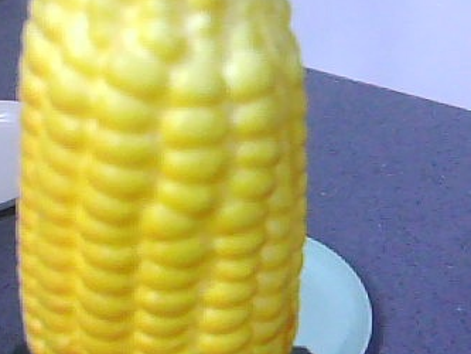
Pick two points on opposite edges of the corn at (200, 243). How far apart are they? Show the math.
Actual size: about 3.8 cm
Edge pixels: (19, 243), (301, 243)
Size in pixels = 301 - 19 = 282 px
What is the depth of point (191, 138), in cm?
7.6
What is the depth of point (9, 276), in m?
0.70
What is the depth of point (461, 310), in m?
0.62
